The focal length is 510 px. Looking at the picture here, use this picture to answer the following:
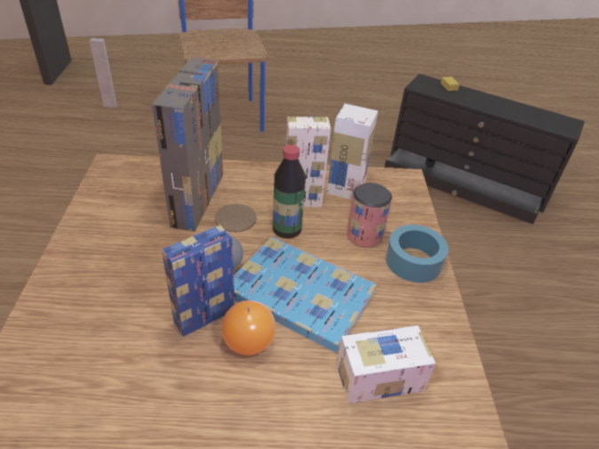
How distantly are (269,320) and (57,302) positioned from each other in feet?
1.23

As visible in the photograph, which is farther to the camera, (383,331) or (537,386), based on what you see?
(537,386)

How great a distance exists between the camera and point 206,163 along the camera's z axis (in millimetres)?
1010

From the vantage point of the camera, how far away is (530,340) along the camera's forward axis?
6.429 feet

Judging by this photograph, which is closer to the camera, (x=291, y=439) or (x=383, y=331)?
(x=291, y=439)

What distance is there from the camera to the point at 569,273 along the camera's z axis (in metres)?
2.25

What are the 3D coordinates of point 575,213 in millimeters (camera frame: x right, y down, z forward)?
(1402, -57, 2580)

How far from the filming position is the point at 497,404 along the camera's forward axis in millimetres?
1748

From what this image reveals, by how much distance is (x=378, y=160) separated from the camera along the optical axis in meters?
2.84

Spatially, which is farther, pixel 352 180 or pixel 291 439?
pixel 352 180

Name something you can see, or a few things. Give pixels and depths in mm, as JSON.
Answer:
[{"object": "coaster", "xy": [235, 217], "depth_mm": 1042}, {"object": "box", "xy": [350, 150], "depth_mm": 1037}]

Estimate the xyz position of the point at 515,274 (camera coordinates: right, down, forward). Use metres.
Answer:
(0.948, 0.221, 2.224)

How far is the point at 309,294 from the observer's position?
2.871 feet

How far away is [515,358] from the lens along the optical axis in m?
1.89

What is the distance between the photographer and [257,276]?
0.90 meters

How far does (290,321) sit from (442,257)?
1.014 ft

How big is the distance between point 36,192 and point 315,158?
6.404 ft

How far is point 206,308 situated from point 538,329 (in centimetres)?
164.2
